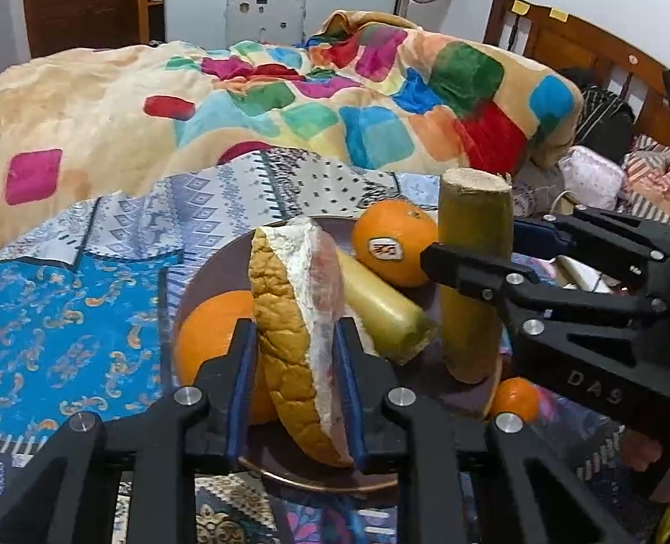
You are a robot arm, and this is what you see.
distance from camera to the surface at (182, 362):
0.144 meters
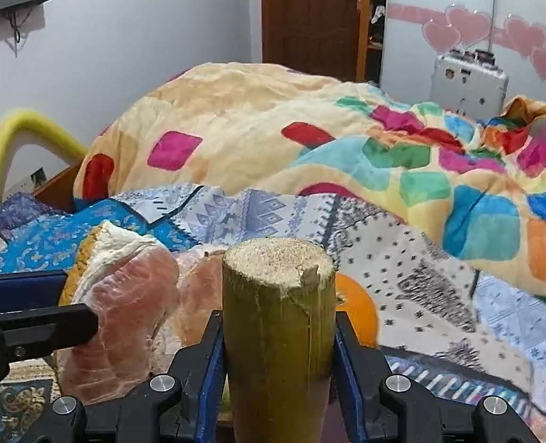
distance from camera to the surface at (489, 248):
0.365 meters
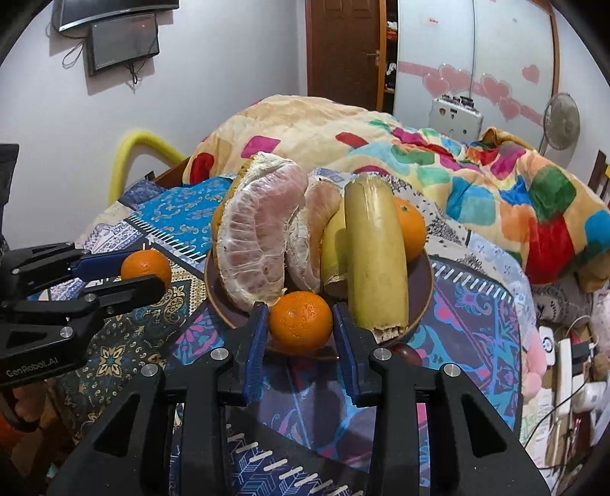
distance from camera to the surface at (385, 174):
0.373 meters
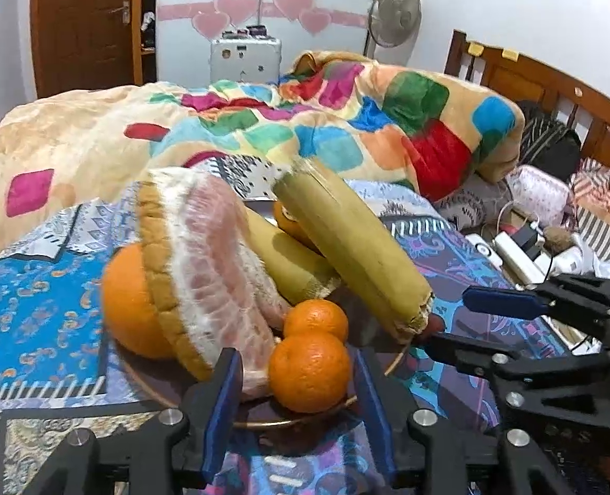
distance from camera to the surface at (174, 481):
0.053 meters
